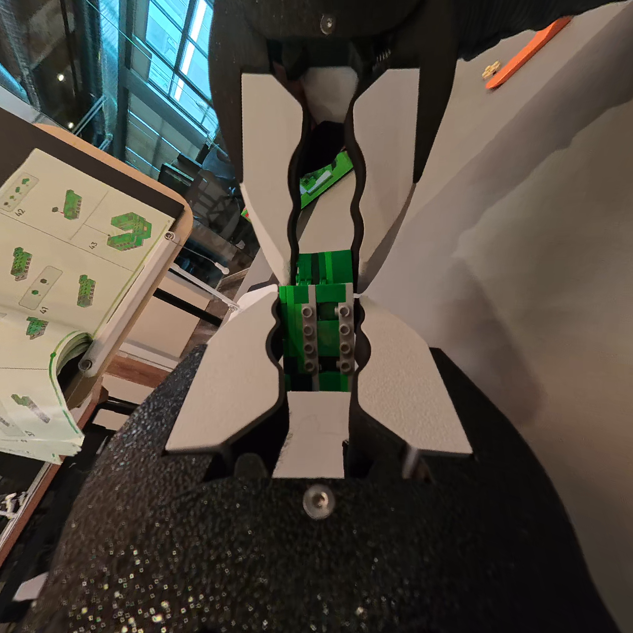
Work out how far the spot at (134, 139) is from the camera's viewpoint. Give it in mm. Just the number.

4973

How much further from the lens than the spot at (243, 346) is the spot at (349, 79), in mm? Just the number.

28

Tell me how far into the scene the spot at (396, 561) sits, measured from the camera. Give it in mm. Just the number.

43

Is distance camera to the spot at (306, 96) smaller than 55 millimeters? Reply YES or NO.

NO

Work out how far the spot at (183, 84) is from the camera's viewpoint. Give it in mm. Just the number.

4559

Estimate the true distance between the spot at (243, 346) and the spot at (615, 371). Give it in mm. Just the number.

158

dist the spot at (396, 561) to the spot at (306, 96), in mm? Just the number.

168

